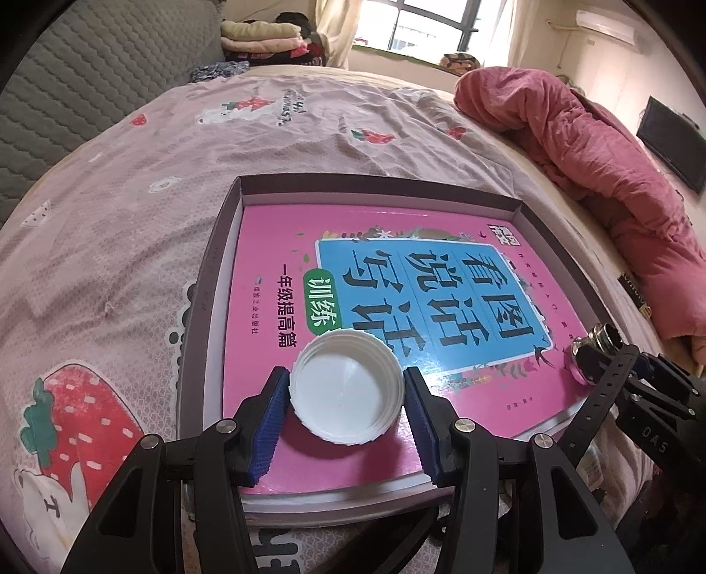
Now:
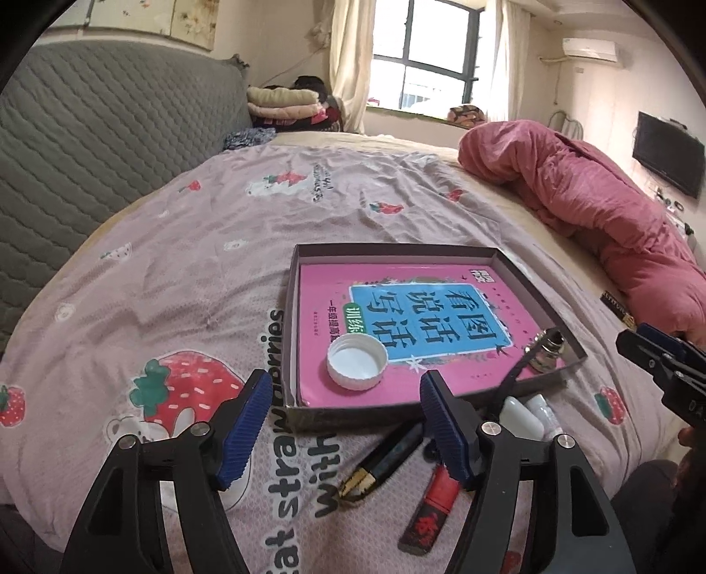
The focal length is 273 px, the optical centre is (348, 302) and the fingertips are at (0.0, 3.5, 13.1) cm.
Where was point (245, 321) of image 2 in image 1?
[151, 305]
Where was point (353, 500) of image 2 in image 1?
out of view
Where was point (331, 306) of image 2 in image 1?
[284, 276]
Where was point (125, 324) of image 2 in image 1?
[22, 318]
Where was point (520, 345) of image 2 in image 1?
[560, 346]
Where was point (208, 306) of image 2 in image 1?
[107, 283]
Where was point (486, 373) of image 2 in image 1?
[525, 398]
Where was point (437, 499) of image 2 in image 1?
out of view
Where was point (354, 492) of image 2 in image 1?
out of view
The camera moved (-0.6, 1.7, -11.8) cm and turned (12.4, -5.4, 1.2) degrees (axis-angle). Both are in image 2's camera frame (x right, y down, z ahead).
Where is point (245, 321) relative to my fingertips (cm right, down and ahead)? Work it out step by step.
Same point in image 1: (151, 305)
Lens distortion: too large to triangulate
Estimated depth ≈ 26.6 cm
Right of the camera ≈ -10.5 cm
Down from the camera ≈ 1.9 cm
From the fingertips = (right, down, depth) − fingertips = (-10.5, 1.9, 26.6) − (0.0, 3.5, 13.1) = (-10.5, -1.6, 13.5) cm
Between the fingers? no
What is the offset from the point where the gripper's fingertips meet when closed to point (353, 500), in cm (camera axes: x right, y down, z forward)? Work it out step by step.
Same point in image 1: out of view, so can't triangulate
Estimated depth ≈ 13.9 cm
Right of the camera ≈ 0.3 cm
Down from the camera ≈ 12.5 cm
From the fingertips = (right, down, depth) − fingertips = (0.3, 12.5, 13.9) − (0.0, 3.5, 13.1) = (0.3, 9.0, 0.8) cm
Between the fingers? no
